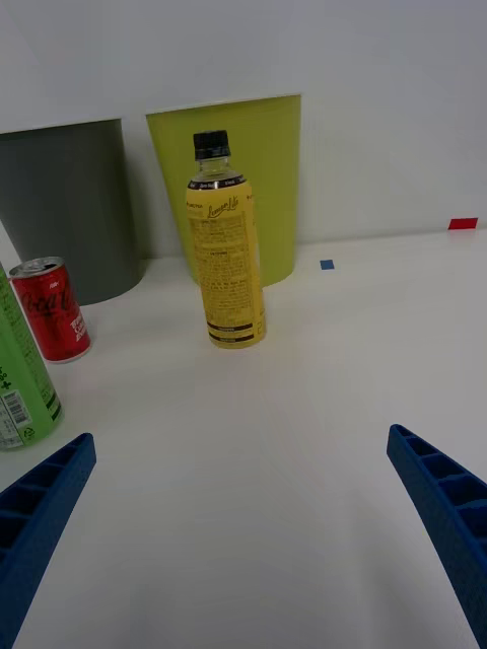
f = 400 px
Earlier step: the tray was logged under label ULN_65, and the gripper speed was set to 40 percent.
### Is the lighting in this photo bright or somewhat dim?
Somewhat dim

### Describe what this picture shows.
A blue two-fingered gripper faces a white surface with a yellow bottle, a red can, a partly visible green container and two bins by a white wall.

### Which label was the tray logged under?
ULN_65

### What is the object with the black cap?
A yellow drink bottle

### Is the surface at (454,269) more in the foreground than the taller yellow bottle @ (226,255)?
no

